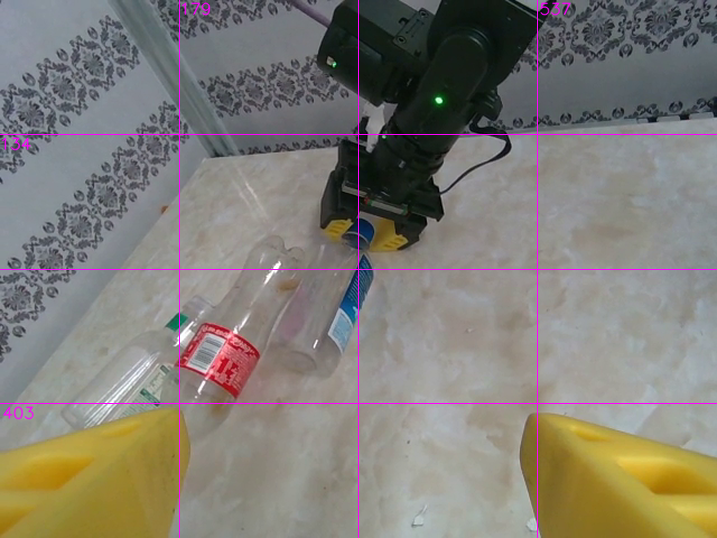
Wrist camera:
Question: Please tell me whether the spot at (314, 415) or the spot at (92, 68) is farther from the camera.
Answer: That's the spot at (92, 68).

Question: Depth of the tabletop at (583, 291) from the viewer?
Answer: Close to 0.368 metres.

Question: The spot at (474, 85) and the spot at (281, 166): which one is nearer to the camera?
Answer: Pretty sure it's the spot at (474, 85).

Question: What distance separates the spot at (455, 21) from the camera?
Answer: Roughly 0.261 metres from the viewpoint.

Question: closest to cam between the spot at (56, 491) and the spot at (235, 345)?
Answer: That's the spot at (56, 491).

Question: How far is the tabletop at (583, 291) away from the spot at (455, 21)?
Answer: Straight line: 0.238 metres.

